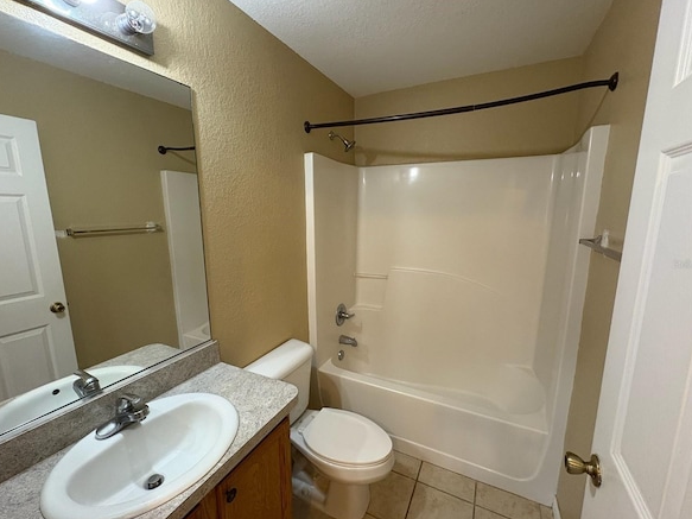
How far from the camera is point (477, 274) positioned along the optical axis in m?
2.06

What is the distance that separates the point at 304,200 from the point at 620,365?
149 centimetres

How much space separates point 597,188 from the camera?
1328 mm

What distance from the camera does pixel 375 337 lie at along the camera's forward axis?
2322mm

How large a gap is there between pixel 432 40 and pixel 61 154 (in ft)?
5.36

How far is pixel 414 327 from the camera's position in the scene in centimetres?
222

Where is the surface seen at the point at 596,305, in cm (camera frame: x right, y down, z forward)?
(99, 19, 120)

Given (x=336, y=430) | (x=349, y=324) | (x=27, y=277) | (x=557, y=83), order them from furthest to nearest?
(x=349, y=324), (x=557, y=83), (x=336, y=430), (x=27, y=277)

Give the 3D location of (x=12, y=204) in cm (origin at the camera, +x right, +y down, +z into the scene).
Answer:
(-87, -14, 74)

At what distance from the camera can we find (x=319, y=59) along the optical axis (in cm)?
167

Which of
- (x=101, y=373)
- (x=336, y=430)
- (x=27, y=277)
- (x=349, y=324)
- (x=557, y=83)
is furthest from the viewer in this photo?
(x=349, y=324)

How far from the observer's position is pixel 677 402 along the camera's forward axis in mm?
433

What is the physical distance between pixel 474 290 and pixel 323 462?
56.3 inches

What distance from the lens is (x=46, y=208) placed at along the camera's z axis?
80 centimetres

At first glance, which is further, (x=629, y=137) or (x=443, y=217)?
(x=443, y=217)

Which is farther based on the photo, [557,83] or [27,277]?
[557,83]

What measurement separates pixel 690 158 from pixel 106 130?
138 cm

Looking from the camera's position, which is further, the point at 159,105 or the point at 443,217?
the point at 443,217

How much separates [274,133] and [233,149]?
30 centimetres

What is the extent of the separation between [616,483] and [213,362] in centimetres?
127

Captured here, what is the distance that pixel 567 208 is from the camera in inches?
63.2

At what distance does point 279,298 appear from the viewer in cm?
159

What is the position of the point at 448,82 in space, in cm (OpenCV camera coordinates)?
(67, -116, 197)
